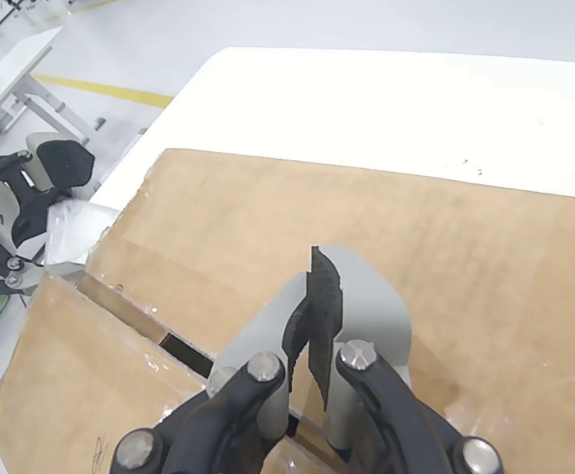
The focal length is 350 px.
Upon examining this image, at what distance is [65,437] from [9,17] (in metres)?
7.56

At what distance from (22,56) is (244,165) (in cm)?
228.1

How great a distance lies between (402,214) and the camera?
15.0cm

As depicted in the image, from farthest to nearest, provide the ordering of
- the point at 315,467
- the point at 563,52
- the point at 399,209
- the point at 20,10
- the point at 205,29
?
the point at 20,10
the point at 205,29
the point at 563,52
the point at 399,209
the point at 315,467

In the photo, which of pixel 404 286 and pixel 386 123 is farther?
pixel 386 123

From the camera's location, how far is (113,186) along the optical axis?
2.272 feet

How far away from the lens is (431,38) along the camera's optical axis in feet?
4.72

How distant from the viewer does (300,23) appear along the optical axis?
2.02m

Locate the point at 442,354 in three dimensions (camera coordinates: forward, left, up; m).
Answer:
(0.112, -0.052, -0.040)

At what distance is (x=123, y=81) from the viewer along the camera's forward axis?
2.81 meters

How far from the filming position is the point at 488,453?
0.203 ft

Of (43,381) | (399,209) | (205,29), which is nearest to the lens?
(399,209)

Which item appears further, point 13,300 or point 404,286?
point 13,300

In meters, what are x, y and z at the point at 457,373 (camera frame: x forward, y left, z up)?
(0.106, -0.055, -0.045)

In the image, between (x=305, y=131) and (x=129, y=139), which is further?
(x=129, y=139)

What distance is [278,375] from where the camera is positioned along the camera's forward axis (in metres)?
0.08

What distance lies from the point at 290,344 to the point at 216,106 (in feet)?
2.05

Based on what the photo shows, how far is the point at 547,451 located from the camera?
0.272 feet

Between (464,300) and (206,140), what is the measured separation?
562mm

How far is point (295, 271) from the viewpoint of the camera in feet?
0.54

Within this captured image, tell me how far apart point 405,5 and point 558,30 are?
28.34 inches

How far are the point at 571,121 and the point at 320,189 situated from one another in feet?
0.95

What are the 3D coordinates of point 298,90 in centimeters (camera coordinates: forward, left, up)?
(54.8, -1.3, 21.9)
